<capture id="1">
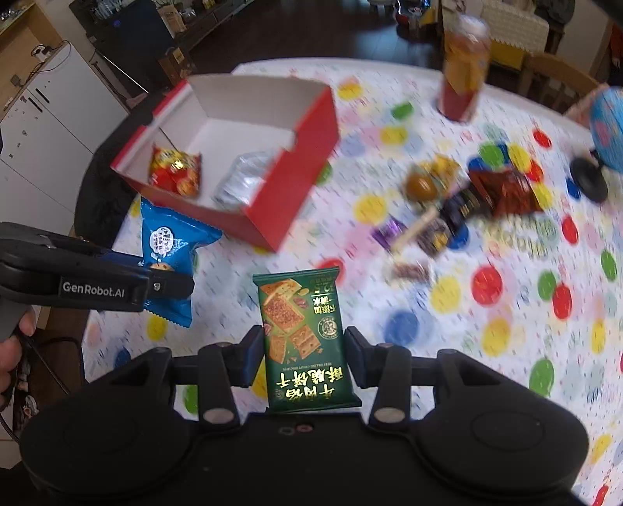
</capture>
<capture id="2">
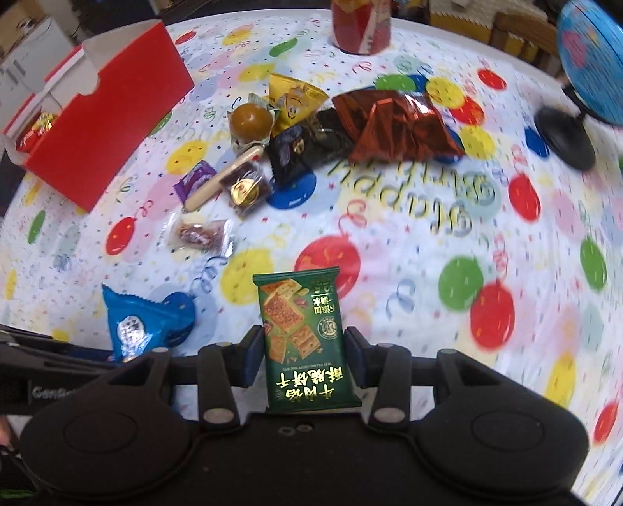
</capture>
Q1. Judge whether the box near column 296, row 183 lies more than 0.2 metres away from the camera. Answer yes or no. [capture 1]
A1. Yes

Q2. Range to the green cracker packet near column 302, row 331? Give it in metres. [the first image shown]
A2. Roughly 0.145 metres from the viewpoint.

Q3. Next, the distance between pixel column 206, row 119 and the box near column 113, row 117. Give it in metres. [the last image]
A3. 0.106 metres

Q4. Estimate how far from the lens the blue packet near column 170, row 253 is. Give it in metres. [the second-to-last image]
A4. Around 0.188 metres.

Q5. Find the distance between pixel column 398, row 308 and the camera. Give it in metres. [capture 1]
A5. Somewhere near 0.320 metres.

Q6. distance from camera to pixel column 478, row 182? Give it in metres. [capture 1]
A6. Roughly 0.327 metres.

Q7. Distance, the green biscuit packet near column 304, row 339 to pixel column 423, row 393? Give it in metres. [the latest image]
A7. approx 0.088 metres

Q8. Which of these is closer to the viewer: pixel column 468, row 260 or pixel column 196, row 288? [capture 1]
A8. Pixel column 468, row 260, I think.

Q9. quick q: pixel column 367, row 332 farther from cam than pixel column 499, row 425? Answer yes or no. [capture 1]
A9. Yes

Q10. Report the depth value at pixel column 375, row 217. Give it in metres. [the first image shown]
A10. Roughly 0.363 metres from the viewpoint.

